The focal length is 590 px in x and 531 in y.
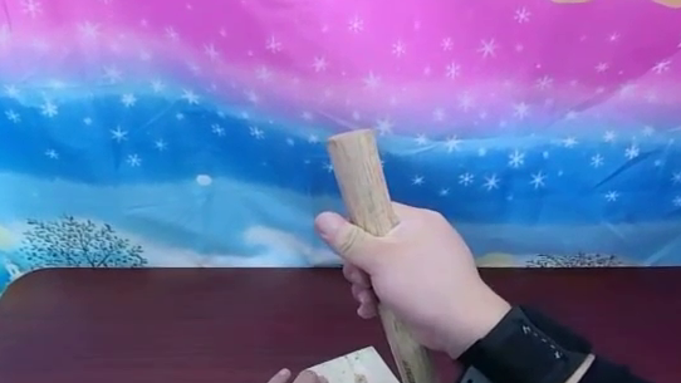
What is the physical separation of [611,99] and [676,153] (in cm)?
10.8

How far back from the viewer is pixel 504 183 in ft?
2.094

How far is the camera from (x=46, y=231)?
2.400 ft

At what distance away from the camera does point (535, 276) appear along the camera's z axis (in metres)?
0.763

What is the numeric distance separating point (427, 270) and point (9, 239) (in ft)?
1.951

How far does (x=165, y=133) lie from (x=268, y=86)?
0.159 metres

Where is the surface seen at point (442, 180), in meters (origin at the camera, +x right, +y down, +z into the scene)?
(0.108, -0.011, 0.628)

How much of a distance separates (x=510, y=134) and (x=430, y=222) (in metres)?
0.280

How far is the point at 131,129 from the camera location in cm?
66.3

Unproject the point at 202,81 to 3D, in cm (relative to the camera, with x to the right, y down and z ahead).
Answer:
(-13.5, -11.8, 62.3)

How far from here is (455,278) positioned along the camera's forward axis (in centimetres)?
35.9

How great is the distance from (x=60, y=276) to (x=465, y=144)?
1.793 feet

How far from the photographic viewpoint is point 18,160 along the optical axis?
66.2 cm

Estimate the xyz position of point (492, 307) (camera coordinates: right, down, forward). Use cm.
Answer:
(9.3, 7.9, 35.2)

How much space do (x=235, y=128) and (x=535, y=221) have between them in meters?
0.357

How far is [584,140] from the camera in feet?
2.106

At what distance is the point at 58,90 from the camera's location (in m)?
0.615

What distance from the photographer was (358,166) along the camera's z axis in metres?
0.374
